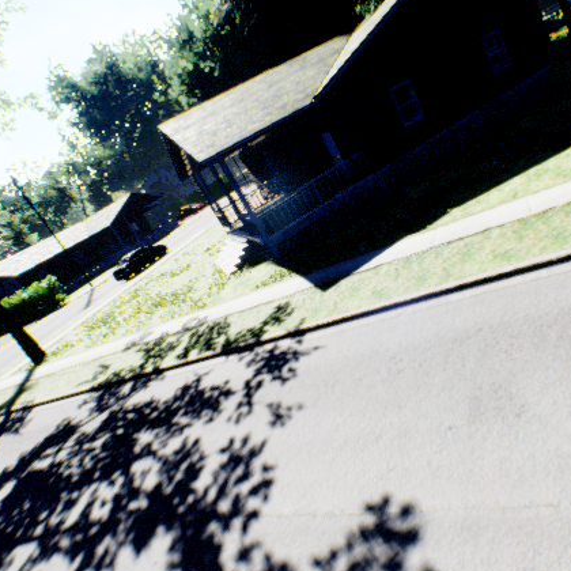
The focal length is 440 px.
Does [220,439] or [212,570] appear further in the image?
[220,439]

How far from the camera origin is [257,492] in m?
6.27

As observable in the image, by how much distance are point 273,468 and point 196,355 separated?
5974mm

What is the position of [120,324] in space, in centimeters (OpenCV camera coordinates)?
(-759, 170, 2152)

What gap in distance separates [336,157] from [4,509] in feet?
51.0

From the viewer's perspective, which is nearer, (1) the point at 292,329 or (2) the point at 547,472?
(2) the point at 547,472

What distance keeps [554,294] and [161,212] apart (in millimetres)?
69762

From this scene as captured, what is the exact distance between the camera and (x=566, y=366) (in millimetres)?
5052

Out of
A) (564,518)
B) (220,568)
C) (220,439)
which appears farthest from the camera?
(220,439)

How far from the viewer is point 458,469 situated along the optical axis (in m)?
4.75

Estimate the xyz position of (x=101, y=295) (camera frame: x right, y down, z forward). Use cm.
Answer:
(-1397, 60, 3542)

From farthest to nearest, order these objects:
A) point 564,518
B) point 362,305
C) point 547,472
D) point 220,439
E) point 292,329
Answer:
point 292,329
point 362,305
point 220,439
point 547,472
point 564,518

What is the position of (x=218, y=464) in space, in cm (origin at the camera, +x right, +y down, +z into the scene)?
(-103, 282, 737)

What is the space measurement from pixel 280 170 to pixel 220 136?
1211 cm

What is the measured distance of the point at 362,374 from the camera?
7.29 m

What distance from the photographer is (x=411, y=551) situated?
14.2 feet

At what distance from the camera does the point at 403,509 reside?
475 cm

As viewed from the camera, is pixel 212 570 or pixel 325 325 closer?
pixel 212 570

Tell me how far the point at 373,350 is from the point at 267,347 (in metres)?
3.27

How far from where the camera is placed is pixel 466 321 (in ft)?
22.7

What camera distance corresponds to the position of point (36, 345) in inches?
940

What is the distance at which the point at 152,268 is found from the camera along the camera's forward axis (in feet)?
109

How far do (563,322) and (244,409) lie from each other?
5.60 metres
